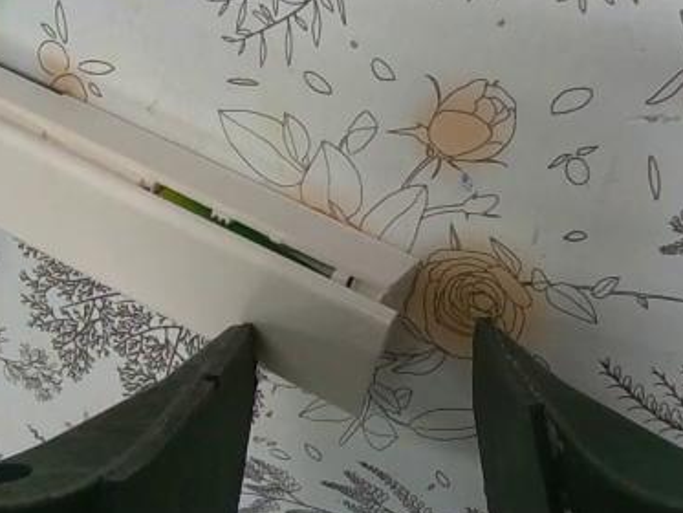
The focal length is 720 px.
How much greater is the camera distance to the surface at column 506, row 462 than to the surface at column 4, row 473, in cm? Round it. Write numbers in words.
Three centimetres

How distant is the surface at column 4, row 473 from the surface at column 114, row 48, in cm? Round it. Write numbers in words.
Thirteen centimetres

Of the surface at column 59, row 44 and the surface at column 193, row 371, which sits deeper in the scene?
The surface at column 59, row 44

